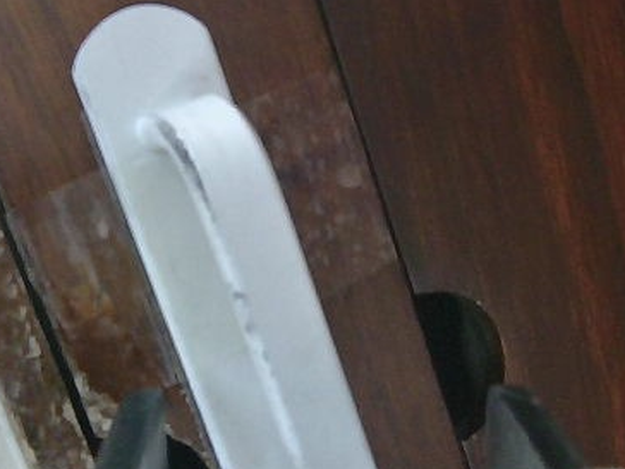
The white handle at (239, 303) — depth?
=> 13.9 cm
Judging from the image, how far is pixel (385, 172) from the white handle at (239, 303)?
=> 6.2 cm
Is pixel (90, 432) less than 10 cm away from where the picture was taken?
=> nope
